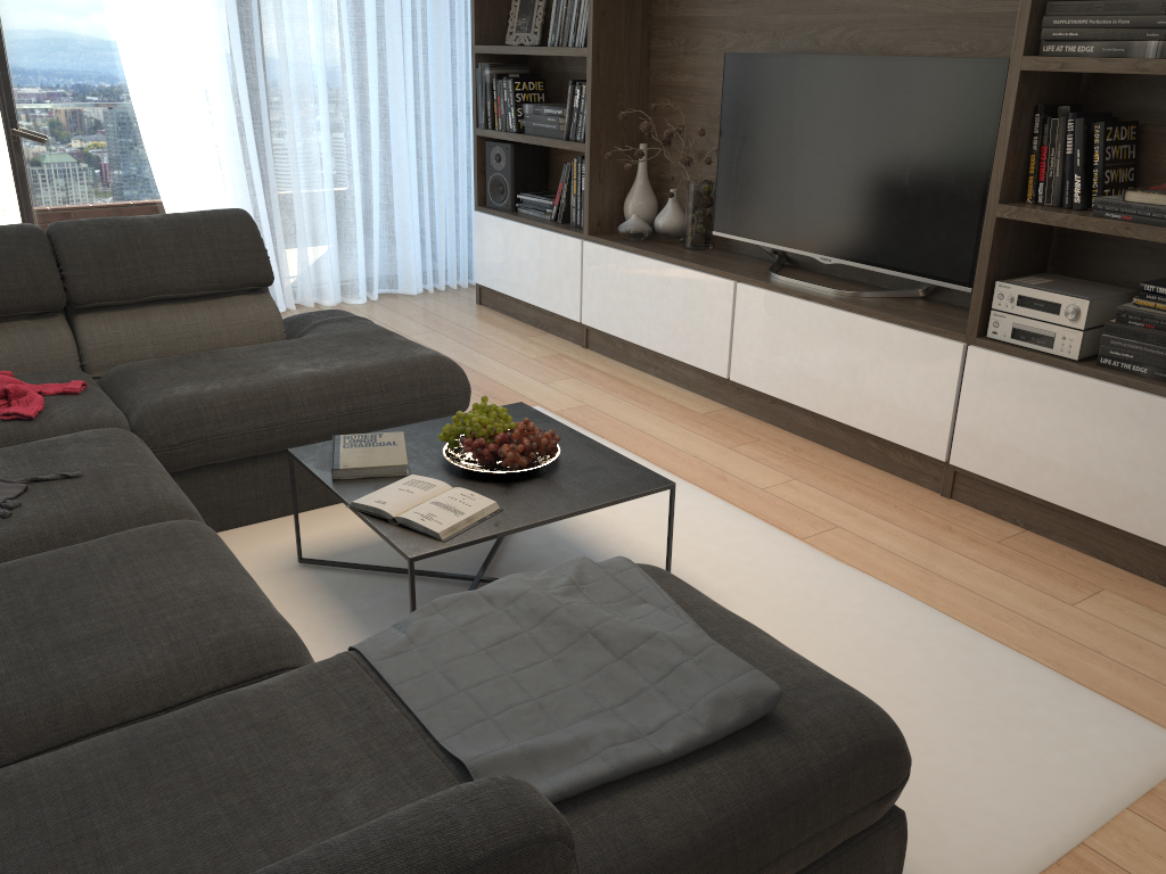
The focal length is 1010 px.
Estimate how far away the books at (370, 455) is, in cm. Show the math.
Edge pixels: (333, 457), (406, 453)
Actual size ≈ 18.3 cm
Size in the image = √((406 − 333)² + (457 − 453)²) = 73 px
Depth = focal length × actual size ÷ size in the image = 1010 × 18.3 ÷ 73 = 253.2 cm
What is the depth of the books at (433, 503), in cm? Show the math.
Edge pixels: (350, 506), (498, 510)
Actual size ≈ 33.1 cm
Size in the image = √((498 − 350)² + (510 − 506)²) = 148 px
Depth = focal length × actual size ÷ size in the image = 1010 × 33.1 ÷ 148 = 225.9 cm
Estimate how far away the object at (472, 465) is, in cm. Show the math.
Edge pixels: (443, 456), (560, 456)
Actual size ≈ 29.3 cm
Size in the image = 560 − 443 = 117 px
Depth = focal length × actual size ÷ size in the image = 1010 × 29.3 ÷ 117 = 252.9 cm
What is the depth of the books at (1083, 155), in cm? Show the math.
Edge pixels: (1091, 112), (1067, 208)
Actual size ≈ 27.6 cm
Size in the image = √((1091 − 1067)² + (208 − 112)²) = 99 px
Depth = focal length × actual size ÷ size in the image = 1010 × 27.6 ÷ 99 = 281.6 cm
